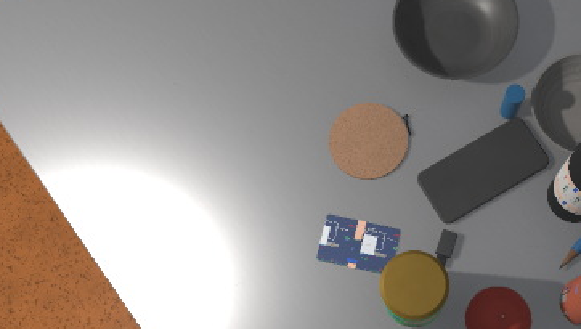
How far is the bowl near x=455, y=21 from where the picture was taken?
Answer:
Approximately 85.8 cm.
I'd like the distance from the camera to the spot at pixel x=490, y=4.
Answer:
Approximately 84.5 cm.
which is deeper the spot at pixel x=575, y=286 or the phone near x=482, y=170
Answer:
It's the phone near x=482, y=170.
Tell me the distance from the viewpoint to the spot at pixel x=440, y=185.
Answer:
Its depth is about 80.0 cm.
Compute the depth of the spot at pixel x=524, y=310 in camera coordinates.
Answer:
It's 70.3 cm away.
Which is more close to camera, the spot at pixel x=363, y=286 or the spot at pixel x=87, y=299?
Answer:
The spot at pixel x=363, y=286 sits closer.
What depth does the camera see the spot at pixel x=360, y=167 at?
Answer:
82.6 cm or so.
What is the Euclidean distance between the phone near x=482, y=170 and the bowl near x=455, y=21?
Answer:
Looks like 18.8 cm.
